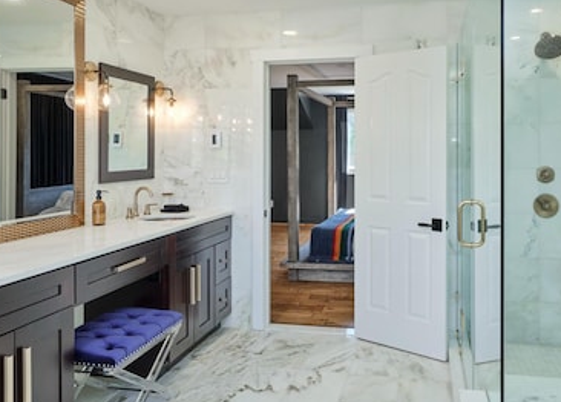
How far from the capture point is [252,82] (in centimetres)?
400

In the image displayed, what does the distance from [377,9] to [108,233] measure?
2.41m

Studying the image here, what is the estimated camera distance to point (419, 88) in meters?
3.47

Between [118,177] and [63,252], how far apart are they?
4.40 feet

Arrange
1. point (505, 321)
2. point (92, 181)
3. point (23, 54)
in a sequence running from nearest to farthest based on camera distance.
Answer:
point (505, 321) < point (23, 54) < point (92, 181)

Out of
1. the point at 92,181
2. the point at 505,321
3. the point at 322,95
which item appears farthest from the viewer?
the point at 322,95

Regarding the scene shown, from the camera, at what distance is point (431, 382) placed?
305cm

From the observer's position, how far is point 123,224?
336 cm

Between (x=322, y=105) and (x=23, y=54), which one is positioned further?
(x=322, y=105)

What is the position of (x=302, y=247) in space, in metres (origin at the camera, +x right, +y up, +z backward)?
(0.28, -0.58, -6.56)

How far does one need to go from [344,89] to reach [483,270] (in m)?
5.81

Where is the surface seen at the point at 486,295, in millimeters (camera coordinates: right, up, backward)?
(925, -422, -2340)

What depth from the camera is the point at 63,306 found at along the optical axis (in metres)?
2.18

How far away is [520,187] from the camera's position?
6.68ft

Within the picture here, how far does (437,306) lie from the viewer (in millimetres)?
3422

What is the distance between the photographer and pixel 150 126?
4005 mm

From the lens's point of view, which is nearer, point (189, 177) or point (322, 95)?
point (189, 177)

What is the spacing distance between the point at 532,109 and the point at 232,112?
7.69ft

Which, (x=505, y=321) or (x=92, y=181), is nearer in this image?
(x=505, y=321)

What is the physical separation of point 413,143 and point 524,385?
201cm

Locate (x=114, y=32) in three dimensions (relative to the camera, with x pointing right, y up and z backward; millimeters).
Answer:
(-1102, 1115, -3552)

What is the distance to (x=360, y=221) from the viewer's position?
378 centimetres

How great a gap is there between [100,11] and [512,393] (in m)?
3.14
